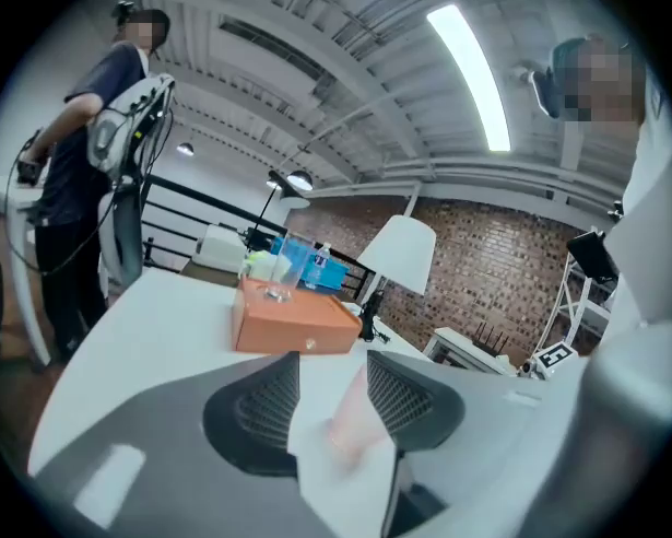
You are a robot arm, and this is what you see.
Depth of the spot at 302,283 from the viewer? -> Approximately 76.3 cm
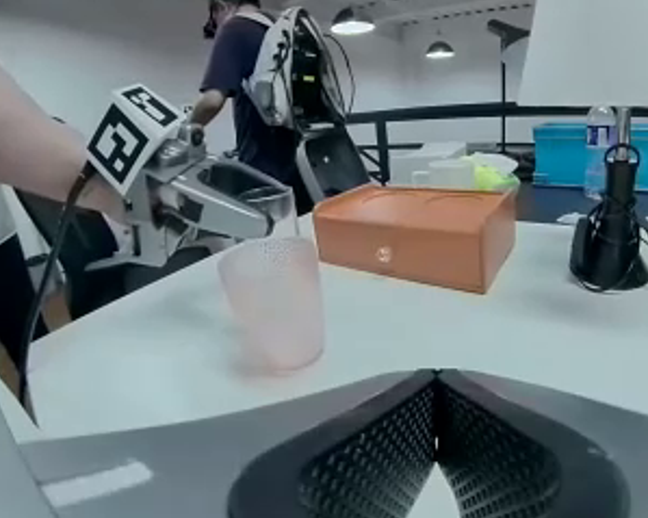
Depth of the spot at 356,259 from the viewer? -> Approximately 42.6 cm
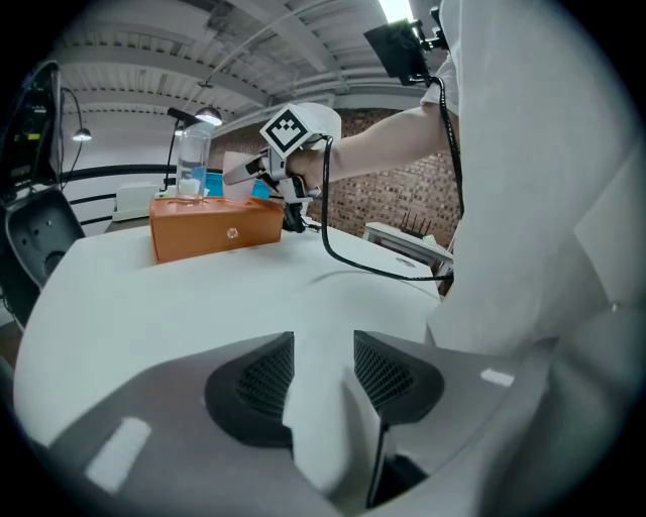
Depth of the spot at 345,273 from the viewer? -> Approximately 28.4 cm
